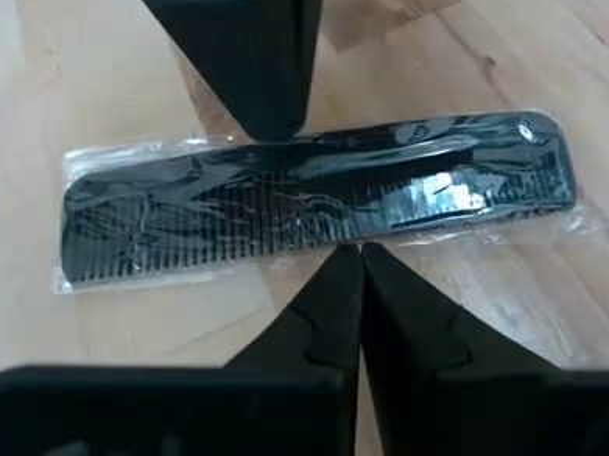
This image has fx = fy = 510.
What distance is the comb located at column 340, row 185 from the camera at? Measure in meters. Roughly 0.124 m
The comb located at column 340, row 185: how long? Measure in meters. Roughly 0.125 m
